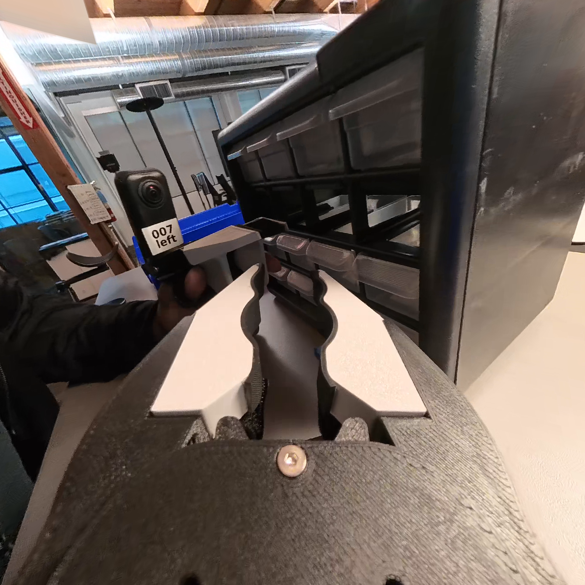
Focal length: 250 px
Point [1, 435] sits 20.3 centimeters from the camera.
From where the picture was taken, point [173, 350] is about 8.0 centimeters away.
Measured from the camera, point [508, 252] is 13.2 centimeters away.
Measured in 3D, the distance from point [508, 252] to point [575, 330] is 14.4 centimeters.
The distance between the lens and point [203, 260] is 18.3 centimeters.
